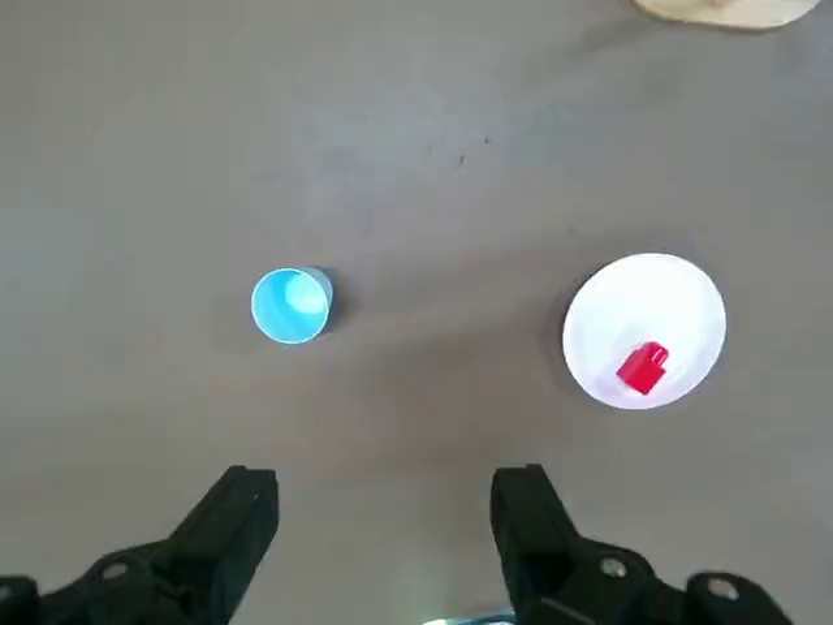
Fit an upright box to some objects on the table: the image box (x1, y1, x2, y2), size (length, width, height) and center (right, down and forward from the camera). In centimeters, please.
- white plate: [562, 254, 726, 409]; [18.1, 17.9, 1.7]; [26.0, 2.3, 57.5] cm
- blue cup: [251, 267, 333, 345]; [8.1, 7.6, 6.3]; [-12.8, -1.1, 55.2] cm

